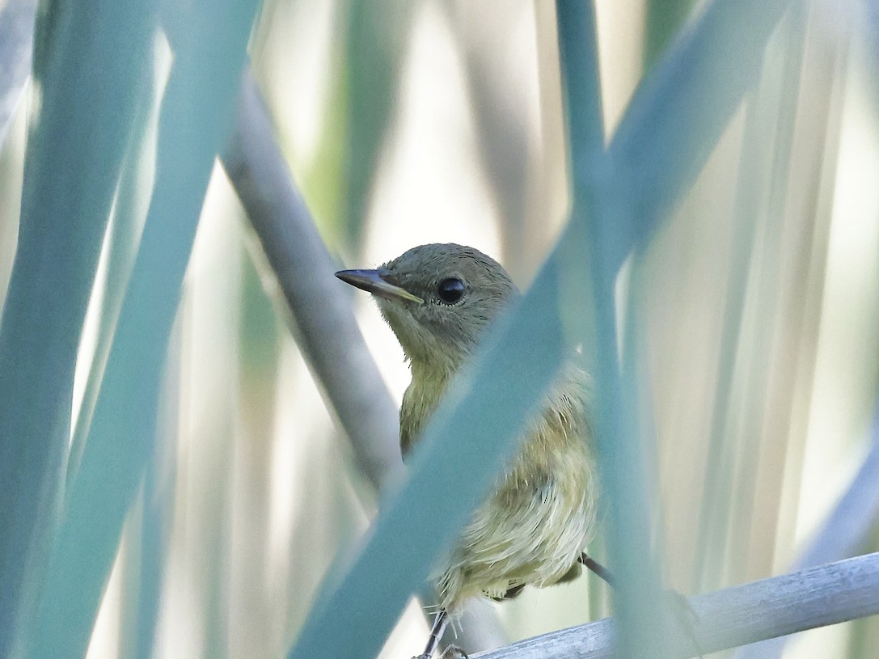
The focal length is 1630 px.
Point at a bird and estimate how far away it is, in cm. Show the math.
Location: (546, 454)
Edge pixels: (433, 243), (534, 585)
Size in pixels = √((534 − 433)² + (585 − 243)²) = 357 px
Real size ≈ 6.6 cm
Distance = focal length × real size ÷ size in pixels = 1630 × 6.6 ÷ 357 = 30.1 cm
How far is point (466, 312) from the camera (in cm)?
33.1
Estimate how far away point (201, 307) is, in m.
0.29
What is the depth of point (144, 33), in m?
0.16
